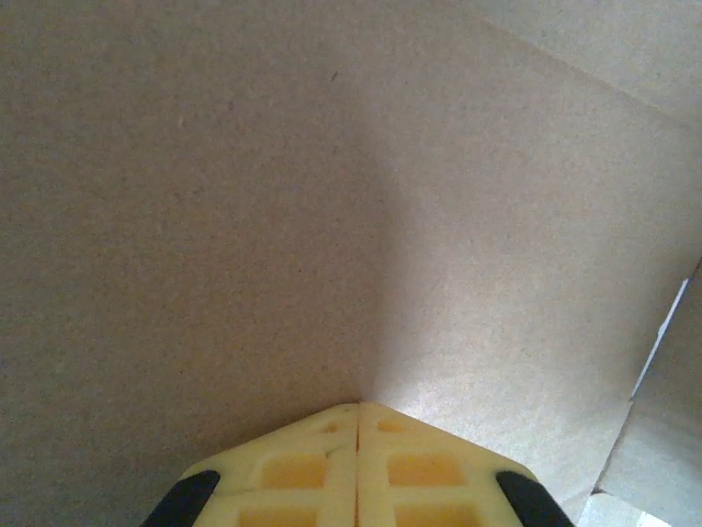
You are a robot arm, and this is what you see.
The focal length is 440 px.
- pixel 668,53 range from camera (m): 0.121
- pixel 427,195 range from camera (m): 0.089
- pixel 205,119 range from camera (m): 0.061
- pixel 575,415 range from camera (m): 0.170
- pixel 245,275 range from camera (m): 0.072
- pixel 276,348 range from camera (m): 0.080
